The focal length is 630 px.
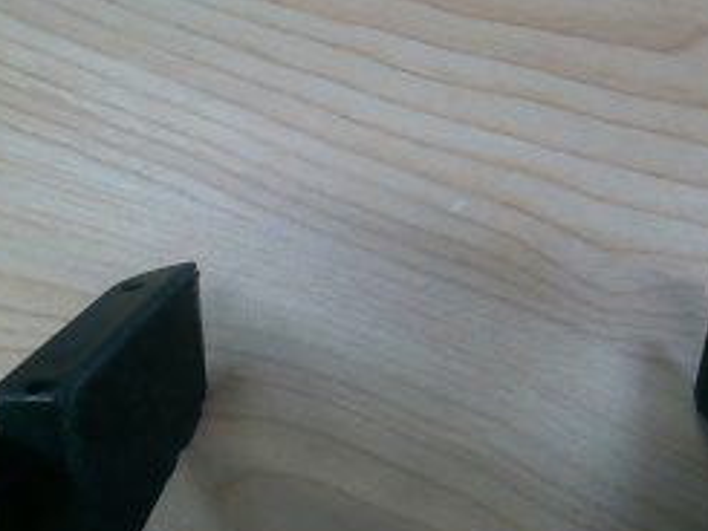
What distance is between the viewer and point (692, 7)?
0.14 m

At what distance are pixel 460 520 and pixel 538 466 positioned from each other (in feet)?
0.05

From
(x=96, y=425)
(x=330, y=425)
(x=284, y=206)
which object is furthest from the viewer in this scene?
(x=284, y=206)

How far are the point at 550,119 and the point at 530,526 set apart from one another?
0.258ft

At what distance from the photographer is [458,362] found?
0.10 meters

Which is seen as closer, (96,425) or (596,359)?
(96,425)

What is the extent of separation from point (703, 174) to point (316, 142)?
0.250 ft

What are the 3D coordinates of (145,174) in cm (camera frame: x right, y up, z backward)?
(-4.1, 1.8, -12.6)

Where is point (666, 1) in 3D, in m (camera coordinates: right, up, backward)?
(0.072, 0.061, -0.141)

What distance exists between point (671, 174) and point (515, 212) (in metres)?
0.03

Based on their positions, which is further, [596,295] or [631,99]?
[631,99]

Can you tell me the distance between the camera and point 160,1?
150mm

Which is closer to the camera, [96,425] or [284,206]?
[96,425]

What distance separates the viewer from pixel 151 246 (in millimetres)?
118

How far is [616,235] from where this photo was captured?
0.372ft

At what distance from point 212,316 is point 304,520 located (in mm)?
38

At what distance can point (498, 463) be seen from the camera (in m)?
0.10

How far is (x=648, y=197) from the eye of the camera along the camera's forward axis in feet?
0.38

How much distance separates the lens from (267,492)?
0.10m

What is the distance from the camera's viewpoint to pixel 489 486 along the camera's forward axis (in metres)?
0.09

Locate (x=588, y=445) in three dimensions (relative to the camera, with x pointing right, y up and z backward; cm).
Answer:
(3.7, -2.8, -9.6)

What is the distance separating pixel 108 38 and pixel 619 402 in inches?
5.15

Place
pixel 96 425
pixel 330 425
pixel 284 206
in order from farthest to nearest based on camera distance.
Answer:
pixel 284 206 > pixel 330 425 > pixel 96 425
